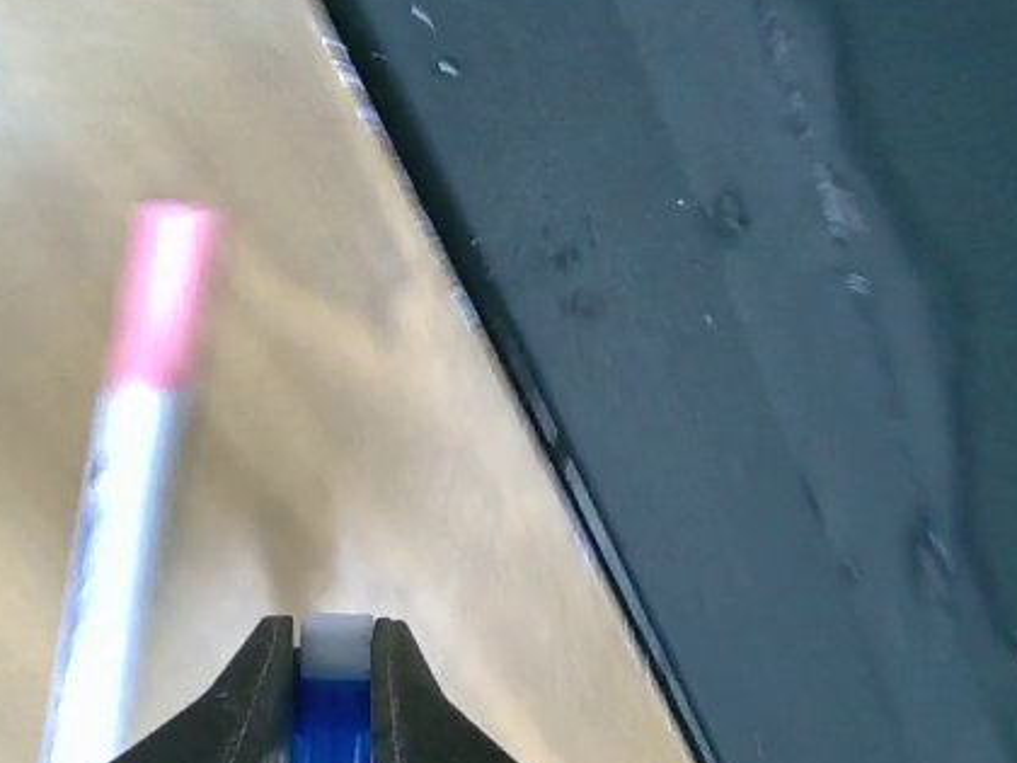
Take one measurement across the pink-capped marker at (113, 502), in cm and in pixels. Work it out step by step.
Real size ≈ 1.5 cm
Edges: (83, 497), (164, 511)
Apparent size = √((164 - 83)² + (511 - 497)²) = 82 px
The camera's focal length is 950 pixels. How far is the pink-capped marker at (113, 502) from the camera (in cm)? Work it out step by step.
Depth = focal length × real size / apparent size = 950 × 1.5 / 82 = 17.4 cm
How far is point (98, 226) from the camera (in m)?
0.157
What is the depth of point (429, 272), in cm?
16.7
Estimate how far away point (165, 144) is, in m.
0.154
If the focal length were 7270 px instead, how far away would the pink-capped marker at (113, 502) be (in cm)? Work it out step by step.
Depth = focal length × real size / apparent size = 7270 × 1.5 / 82 = 133.0 cm
